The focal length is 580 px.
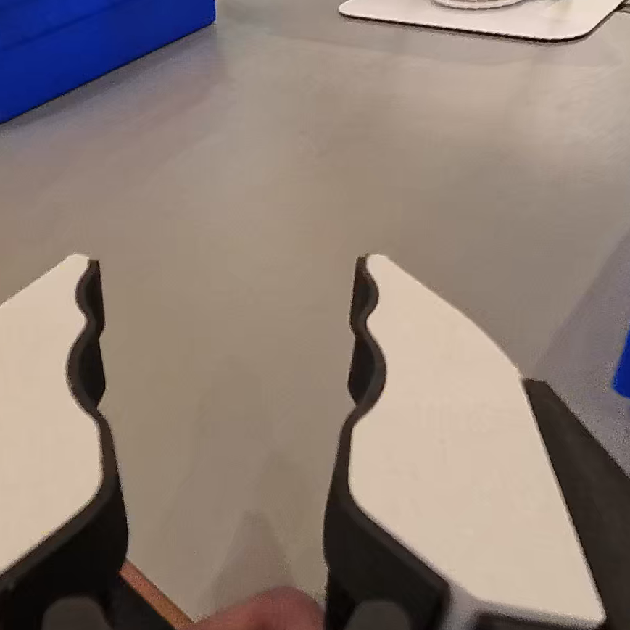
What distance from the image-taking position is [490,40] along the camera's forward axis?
498 millimetres

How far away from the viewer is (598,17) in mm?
514

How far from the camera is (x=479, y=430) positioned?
3.39 inches

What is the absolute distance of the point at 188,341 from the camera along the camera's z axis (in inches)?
9.64

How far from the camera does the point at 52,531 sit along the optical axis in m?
0.06

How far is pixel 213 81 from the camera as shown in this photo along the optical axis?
463 mm
